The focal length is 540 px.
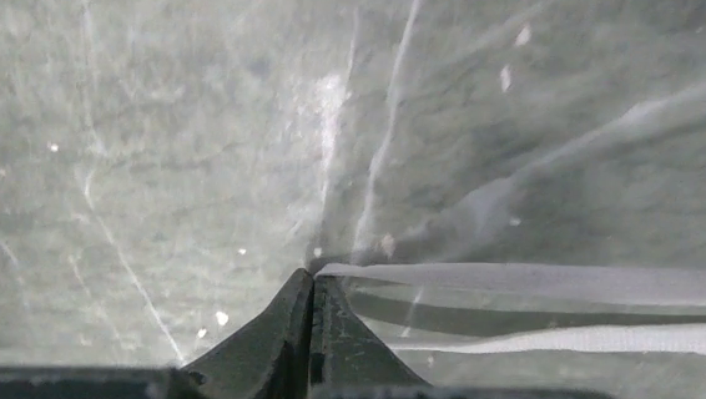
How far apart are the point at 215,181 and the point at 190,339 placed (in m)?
0.073

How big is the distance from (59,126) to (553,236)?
13.0 cm

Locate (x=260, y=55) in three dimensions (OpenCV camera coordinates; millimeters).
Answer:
(-20, -31, 117)

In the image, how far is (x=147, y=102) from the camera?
0.131 metres

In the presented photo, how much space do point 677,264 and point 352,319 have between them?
7.8 cm

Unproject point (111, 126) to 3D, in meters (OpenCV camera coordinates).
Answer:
(-0.063, -0.019, 0.138)

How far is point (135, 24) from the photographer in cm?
12.0

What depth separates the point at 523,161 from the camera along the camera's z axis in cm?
11.8

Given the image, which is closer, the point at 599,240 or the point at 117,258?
the point at 599,240

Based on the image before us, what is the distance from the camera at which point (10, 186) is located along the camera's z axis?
0.161 metres

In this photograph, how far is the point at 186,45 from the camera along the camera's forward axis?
120 mm

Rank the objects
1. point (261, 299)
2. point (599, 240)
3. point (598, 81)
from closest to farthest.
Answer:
1. point (598, 81)
2. point (599, 240)
3. point (261, 299)

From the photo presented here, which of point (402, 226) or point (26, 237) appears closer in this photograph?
point (402, 226)

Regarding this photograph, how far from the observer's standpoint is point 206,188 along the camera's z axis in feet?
0.470

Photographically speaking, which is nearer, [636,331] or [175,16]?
[175,16]

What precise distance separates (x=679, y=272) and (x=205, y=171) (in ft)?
0.385

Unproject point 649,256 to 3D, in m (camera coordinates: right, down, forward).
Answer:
(0.068, 0.013, 0.124)

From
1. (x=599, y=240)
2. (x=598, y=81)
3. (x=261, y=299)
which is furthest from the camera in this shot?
(x=261, y=299)

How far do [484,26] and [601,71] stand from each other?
24 mm

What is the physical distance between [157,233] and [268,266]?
3.5 cm

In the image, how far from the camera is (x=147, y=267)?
0.168 metres

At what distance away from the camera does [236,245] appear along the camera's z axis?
153 millimetres

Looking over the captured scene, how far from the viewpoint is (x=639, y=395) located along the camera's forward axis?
151 mm
